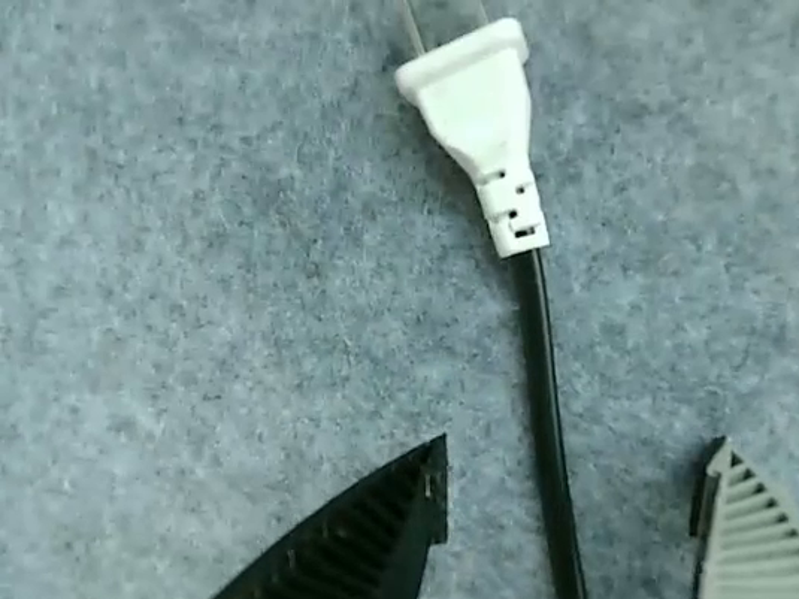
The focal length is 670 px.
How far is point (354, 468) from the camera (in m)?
0.15
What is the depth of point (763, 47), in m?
0.12
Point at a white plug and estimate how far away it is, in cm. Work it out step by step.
Location: (466, 85)
Edges: (452, 42), (547, 243)
Apparent span = sqrt((547 - 452)^2 + (243 - 42)^2) = 222 px
Real span: about 4.0 cm
Depth = focal length * real span / apparent span = 670 * 4.0 / 222 = 12.1 cm
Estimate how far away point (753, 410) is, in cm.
13.1
